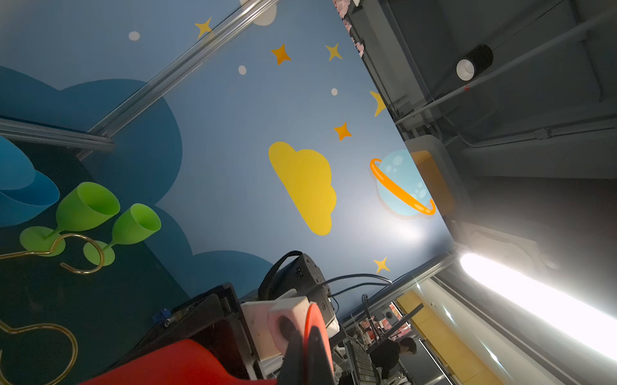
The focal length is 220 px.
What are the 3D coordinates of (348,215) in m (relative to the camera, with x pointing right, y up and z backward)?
(0.167, -0.005, -0.810)

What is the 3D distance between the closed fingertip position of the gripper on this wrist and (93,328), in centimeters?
63.4

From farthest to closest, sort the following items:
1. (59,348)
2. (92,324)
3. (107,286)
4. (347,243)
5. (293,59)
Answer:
(347,243) → (293,59) → (107,286) → (92,324) → (59,348)

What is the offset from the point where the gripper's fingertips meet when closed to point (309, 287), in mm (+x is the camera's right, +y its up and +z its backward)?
(8, -27, -152)

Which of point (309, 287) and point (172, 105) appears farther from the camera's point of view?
point (172, 105)

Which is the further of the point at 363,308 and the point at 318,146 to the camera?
the point at 363,308

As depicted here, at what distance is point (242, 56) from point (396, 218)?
74.7 centimetres

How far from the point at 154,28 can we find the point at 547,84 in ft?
10.156

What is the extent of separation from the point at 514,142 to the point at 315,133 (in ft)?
7.942

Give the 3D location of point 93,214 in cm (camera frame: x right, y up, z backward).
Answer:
(-44.1, 0.1, -45.4)

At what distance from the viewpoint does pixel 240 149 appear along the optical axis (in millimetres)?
751

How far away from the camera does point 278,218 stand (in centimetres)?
80.0

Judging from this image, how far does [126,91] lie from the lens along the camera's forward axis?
2.145ft

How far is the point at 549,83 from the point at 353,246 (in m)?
2.682

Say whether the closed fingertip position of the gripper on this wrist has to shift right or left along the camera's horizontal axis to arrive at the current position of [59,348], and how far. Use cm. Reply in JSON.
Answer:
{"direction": "left", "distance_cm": 47.1}

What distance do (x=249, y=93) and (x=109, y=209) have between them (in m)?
0.501

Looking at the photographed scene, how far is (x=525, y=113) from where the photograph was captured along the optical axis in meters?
2.310

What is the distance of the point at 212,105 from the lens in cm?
72.1

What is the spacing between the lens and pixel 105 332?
49.9cm

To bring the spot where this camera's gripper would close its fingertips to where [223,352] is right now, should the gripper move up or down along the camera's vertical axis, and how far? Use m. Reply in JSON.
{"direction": "down", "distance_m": 0.052}

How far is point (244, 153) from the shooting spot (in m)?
0.753

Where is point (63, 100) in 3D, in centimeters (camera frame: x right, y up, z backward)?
(-61.3, 27.4, -55.4)

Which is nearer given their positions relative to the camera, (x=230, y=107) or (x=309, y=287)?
(x=309, y=287)

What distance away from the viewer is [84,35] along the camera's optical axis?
0.460 meters

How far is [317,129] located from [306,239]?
0.373 metres

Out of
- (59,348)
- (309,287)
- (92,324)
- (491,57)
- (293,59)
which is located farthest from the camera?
(491,57)

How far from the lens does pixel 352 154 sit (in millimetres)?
769
